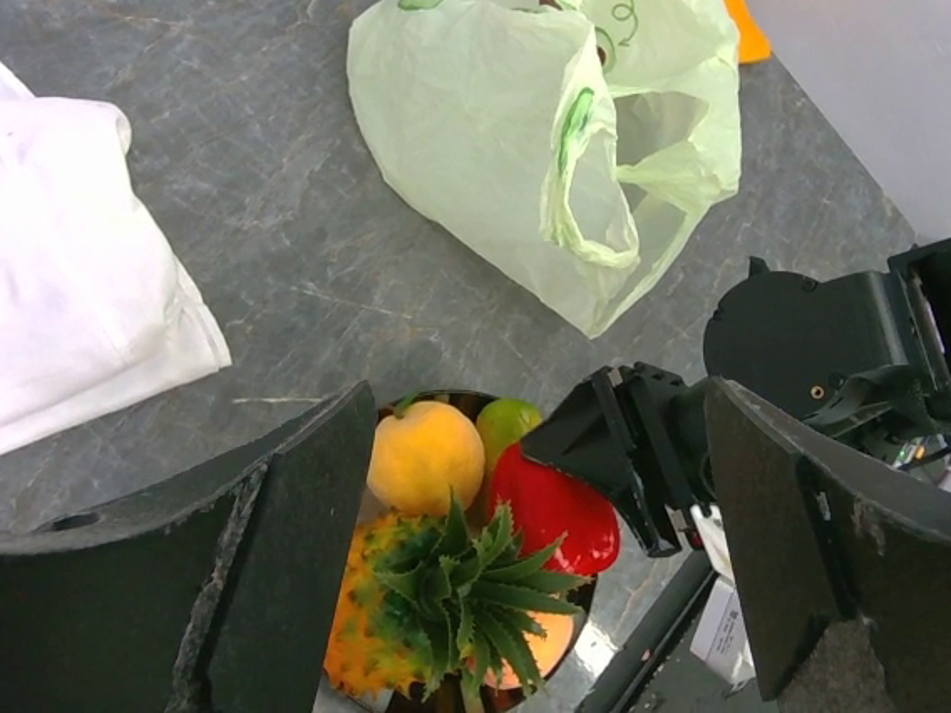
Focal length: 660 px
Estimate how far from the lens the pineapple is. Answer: Looks like 327 mm.
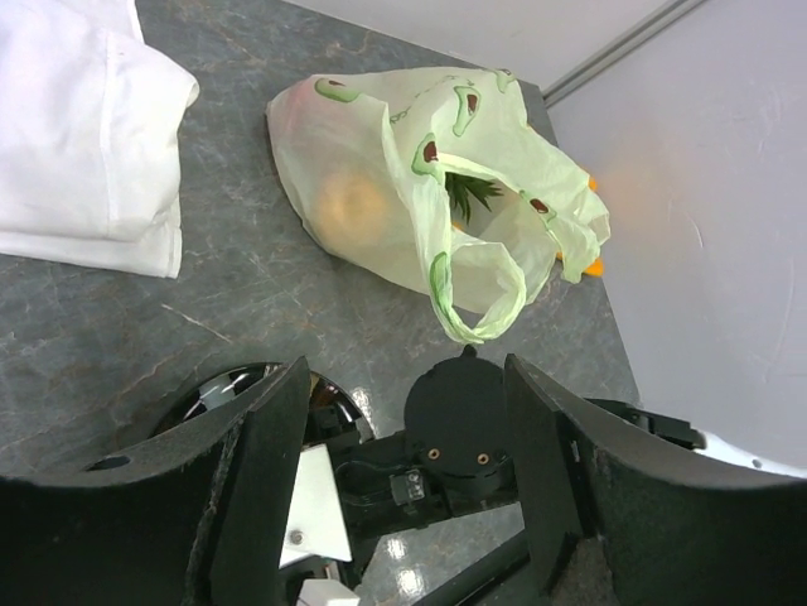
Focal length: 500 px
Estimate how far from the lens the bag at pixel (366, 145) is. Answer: Looks like 460 mm.
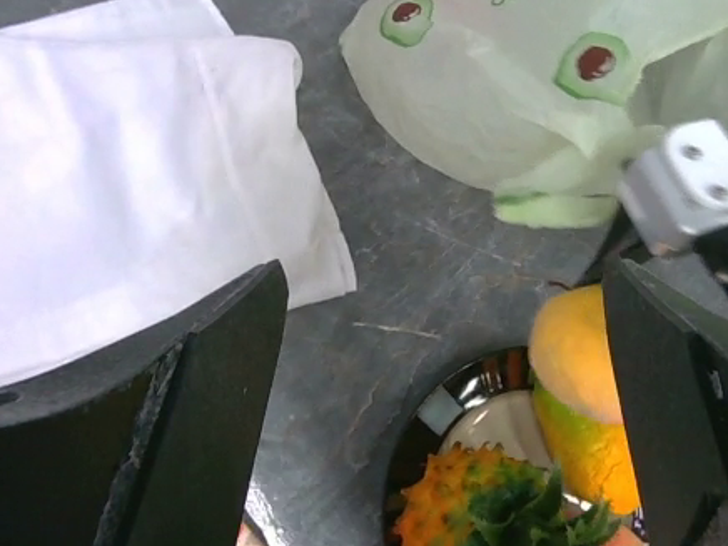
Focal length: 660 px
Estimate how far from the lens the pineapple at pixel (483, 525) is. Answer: Looks like 360 mm.
